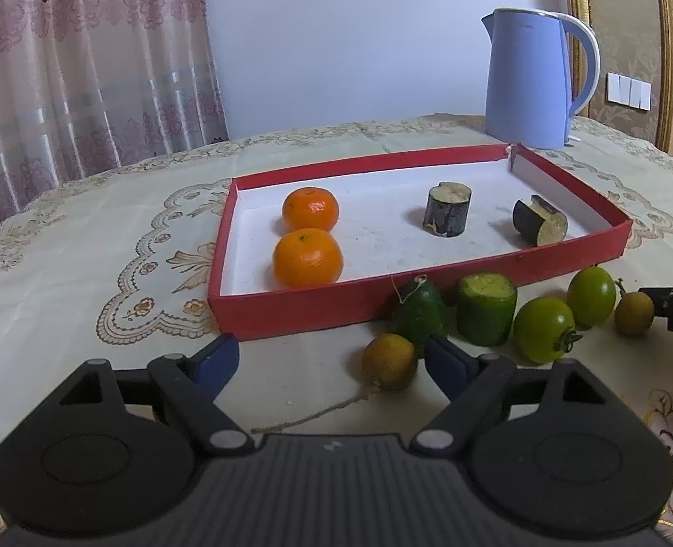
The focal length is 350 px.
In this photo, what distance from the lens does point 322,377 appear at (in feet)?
0.567

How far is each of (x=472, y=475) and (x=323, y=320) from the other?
147 millimetres

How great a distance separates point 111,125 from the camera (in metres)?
0.769

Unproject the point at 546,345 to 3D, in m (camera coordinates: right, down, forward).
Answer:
(0.103, 0.037, 0.149)

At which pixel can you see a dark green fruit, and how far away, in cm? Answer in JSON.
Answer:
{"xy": [420, 312], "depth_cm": 16.9}

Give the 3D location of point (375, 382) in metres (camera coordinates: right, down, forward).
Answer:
(0.018, 0.051, 0.157)

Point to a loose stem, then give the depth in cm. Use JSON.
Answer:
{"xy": [320, 414], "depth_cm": 15.5}

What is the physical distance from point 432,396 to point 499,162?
311mm

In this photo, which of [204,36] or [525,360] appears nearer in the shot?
[525,360]

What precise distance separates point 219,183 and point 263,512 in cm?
42.4

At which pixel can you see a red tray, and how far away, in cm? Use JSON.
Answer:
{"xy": [294, 306], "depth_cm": 18.4}

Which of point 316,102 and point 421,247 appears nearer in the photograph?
point 421,247

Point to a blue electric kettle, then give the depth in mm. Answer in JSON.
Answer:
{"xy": [534, 79], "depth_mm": 422}

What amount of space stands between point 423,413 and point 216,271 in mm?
142

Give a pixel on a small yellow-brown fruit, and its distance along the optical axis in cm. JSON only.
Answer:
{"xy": [389, 362], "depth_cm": 15.3}

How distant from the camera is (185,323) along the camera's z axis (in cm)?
21.2

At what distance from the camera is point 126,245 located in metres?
0.310

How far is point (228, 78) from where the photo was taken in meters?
1.132

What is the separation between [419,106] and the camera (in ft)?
3.516

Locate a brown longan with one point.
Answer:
[634,313]

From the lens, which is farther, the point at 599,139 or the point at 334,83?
the point at 334,83

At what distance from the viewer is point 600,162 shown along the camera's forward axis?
0.412 meters

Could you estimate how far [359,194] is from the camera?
340mm
